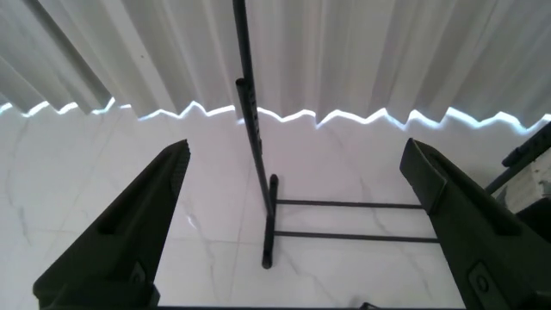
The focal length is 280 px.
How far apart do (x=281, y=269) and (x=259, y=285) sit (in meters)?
0.097

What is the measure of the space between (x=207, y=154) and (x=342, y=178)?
0.634 metres

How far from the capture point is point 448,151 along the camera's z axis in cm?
128.1

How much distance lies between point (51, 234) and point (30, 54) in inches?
32.14

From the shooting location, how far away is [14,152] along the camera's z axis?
1390mm

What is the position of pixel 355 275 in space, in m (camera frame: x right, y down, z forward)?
(0.296, 0.434, 1.019)

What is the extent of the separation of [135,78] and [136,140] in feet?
0.989

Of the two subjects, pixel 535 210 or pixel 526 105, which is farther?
pixel 526 105

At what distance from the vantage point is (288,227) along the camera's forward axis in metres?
1.129

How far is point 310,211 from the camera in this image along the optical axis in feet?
3.812

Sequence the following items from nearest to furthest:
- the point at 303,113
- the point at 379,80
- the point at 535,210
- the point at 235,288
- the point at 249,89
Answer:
1. the point at 249,89
2. the point at 535,210
3. the point at 235,288
4. the point at 379,80
5. the point at 303,113

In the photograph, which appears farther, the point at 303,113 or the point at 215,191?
the point at 303,113

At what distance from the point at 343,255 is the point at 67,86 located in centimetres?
151.4

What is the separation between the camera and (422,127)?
1.357 metres

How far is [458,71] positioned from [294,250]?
989mm

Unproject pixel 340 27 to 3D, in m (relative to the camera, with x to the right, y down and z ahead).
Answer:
(0.249, -0.482, 1.042)

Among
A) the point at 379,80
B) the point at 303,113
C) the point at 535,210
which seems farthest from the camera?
the point at 303,113

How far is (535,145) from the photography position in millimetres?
678

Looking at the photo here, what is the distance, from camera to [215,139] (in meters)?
1.378

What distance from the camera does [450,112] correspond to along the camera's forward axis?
1.365 meters

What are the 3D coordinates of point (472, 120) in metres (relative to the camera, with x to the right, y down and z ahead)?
(0.973, -0.173, 1.365)

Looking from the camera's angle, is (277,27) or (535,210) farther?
(277,27)

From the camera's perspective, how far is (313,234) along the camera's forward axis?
110.6cm
